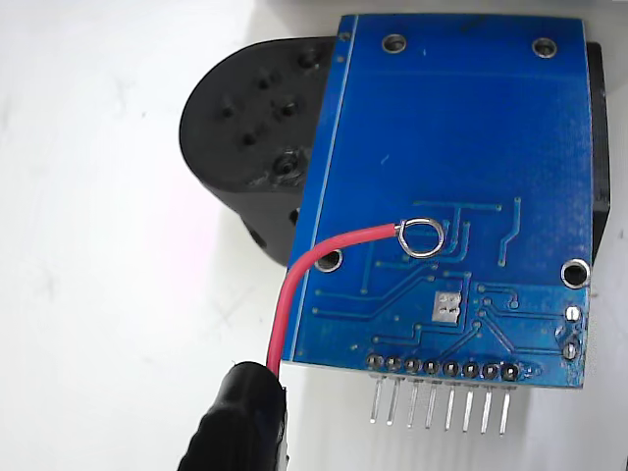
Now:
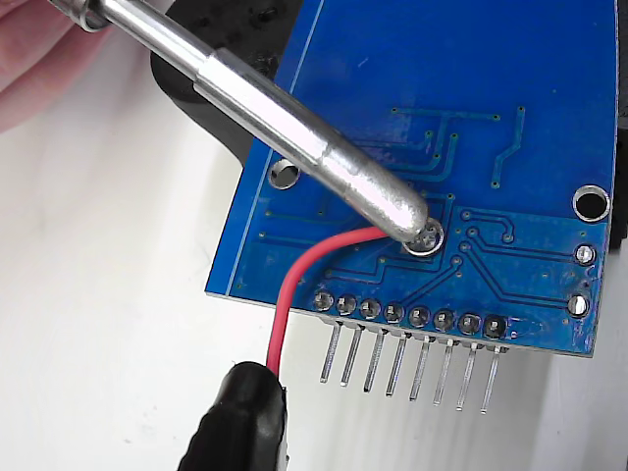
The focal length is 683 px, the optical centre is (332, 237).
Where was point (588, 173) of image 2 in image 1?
[572, 249]
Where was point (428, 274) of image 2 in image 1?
[455, 336]
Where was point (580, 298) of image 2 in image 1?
[571, 346]
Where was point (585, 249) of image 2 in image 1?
[573, 310]
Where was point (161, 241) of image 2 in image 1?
[176, 301]
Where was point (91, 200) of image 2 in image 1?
[100, 263]
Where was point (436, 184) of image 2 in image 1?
[455, 265]
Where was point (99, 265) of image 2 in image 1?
[116, 323]
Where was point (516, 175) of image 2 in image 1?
[517, 254]
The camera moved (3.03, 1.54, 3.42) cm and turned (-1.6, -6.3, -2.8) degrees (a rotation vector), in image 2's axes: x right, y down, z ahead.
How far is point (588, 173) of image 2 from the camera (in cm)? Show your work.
In image 1: (572, 249)
Lens distortion: too large to triangulate
Depth by eye ~ 12.9 cm
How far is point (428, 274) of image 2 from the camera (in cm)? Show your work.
In image 1: (455, 336)
Lens distortion: small
With the camera's turn undone = (455, 336) rotated by (1.6, 6.3, 2.8) degrees = (529, 327)
Shift in x = 529 - 428 = 101 px
Pixels from centre = 529 - 332 = 197 px
Depth = (focal length * move right - pixels from centre * move ahead) / shift = (683 * 3.03 - 197 * 3.42) / 101 = (2069.49 - 673.74) / 101 = 1395.75 / 101 = 13.8 cm
